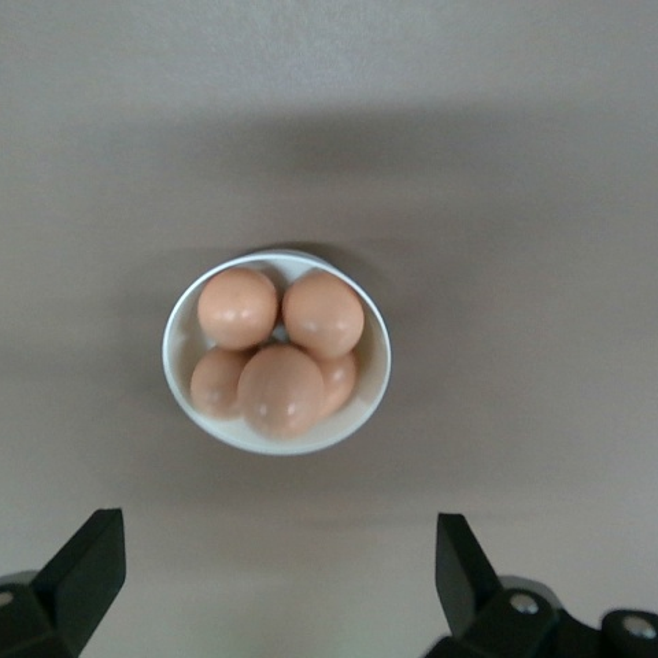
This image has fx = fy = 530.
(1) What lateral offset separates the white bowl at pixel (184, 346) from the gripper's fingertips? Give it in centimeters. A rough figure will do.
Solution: 6 centimeters left
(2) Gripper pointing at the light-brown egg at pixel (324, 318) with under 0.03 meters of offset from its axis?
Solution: No
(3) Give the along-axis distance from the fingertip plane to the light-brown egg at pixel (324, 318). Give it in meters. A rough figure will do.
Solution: 0.11 meters
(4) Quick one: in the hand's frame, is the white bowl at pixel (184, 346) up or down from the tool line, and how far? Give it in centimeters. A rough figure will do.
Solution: 4 centimeters up
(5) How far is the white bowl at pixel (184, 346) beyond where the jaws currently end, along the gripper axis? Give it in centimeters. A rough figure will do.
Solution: 13 centimeters
